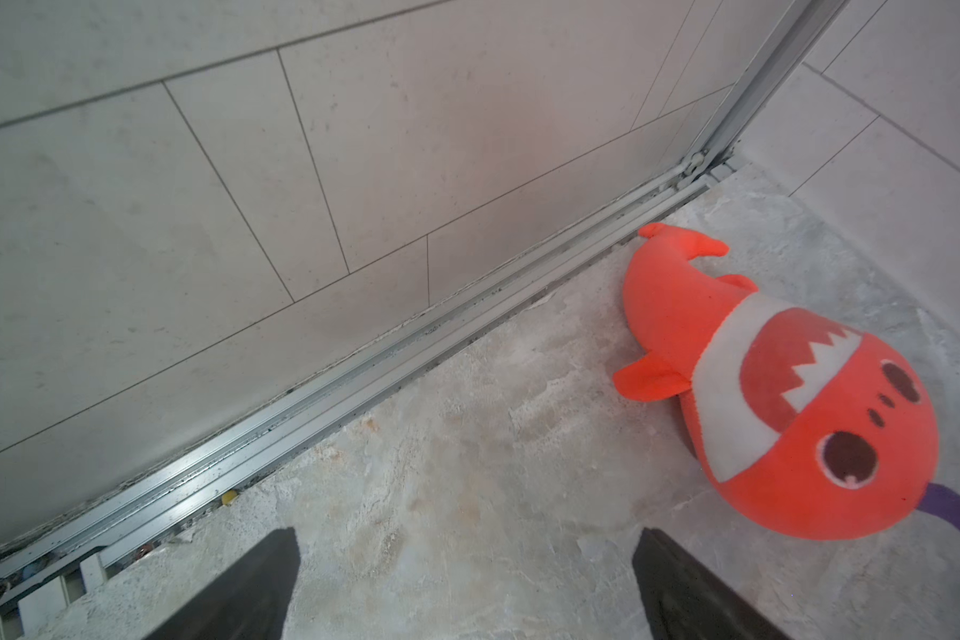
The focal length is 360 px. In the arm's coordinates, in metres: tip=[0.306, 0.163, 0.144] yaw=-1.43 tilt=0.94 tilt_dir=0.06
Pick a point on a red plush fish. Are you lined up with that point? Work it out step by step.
Red plush fish: at (810, 417)
Going straight down, the gripper lands at: (439, 538)
Offset right in the picture ≈ 0.175 m
Offset up in the picture ≈ 0.048 m
Picture right, in the arm's axes = (cos(yaw), sin(yaw)) = (cos(-1.43), sin(-1.43)) = (0.140, -0.990)
Picture up, in the arm's axes = (-sin(yaw), cos(yaw)) = (0.990, 0.140)
Move = offset right × picture right + offset up × picture up = 0.175 × (0.140, -0.990) + 0.048 × (0.990, 0.140) = (0.072, -0.167) m
New position = tip + move = (0.306, 0.163) + (0.072, -0.167) = (0.378, -0.004) m
Length of the move = √(0.072² + (-0.167)²) = 0.182 m
Lined up (within 0.02 m)? 0.182 ≥ 0.02, so no
